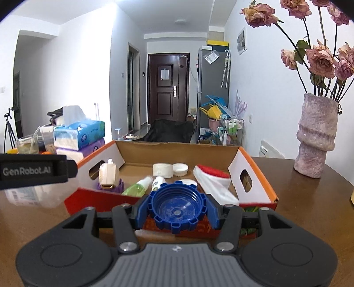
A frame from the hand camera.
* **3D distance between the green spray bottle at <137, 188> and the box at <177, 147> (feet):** 0.5
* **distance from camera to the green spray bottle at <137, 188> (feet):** 0.9
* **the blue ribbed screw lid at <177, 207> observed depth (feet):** 0.4
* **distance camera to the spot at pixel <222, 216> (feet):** 0.3
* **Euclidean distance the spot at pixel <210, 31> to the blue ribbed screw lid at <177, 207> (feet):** 12.8
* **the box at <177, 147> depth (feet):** 1.3
